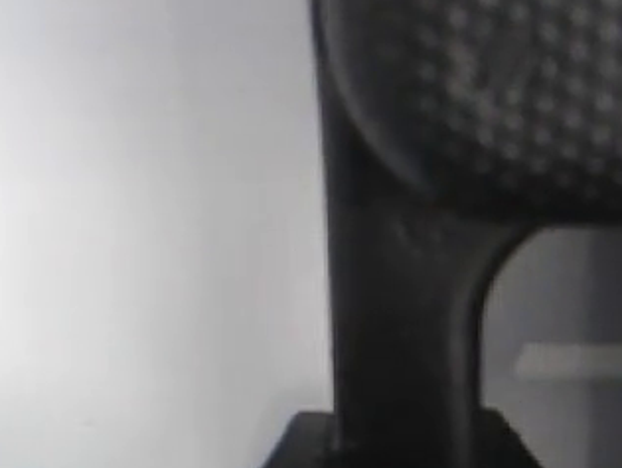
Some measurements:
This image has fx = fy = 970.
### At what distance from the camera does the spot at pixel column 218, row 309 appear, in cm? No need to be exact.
15 cm

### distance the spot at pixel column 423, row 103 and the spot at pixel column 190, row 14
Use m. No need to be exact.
0.07 m

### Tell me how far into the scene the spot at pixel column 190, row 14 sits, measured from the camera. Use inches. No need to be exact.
5 in

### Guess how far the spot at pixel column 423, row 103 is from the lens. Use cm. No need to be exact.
7 cm

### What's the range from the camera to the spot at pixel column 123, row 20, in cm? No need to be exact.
14 cm

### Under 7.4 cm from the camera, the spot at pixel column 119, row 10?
no

